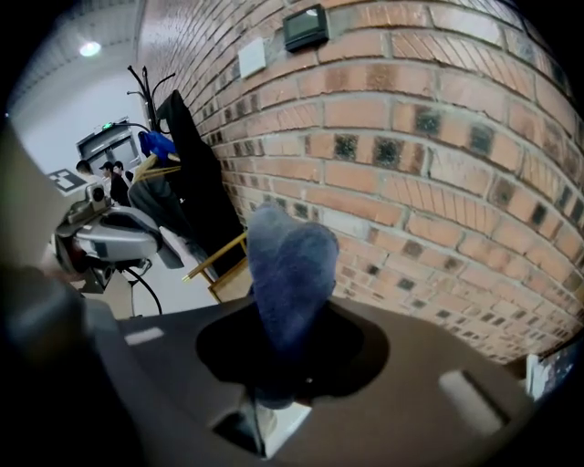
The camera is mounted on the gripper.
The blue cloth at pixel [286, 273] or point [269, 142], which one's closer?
the blue cloth at pixel [286, 273]
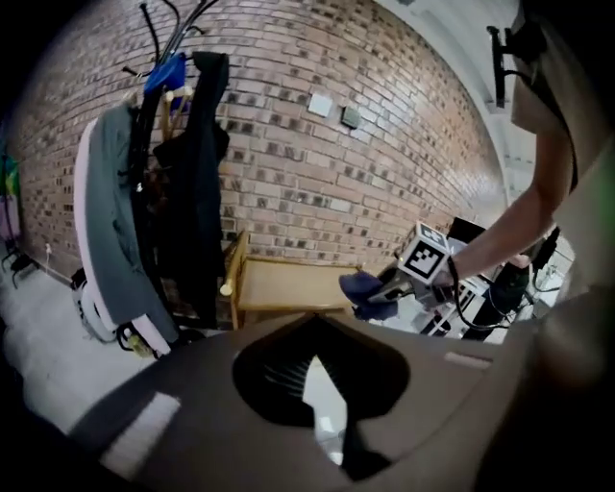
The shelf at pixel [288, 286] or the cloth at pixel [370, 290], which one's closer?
the cloth
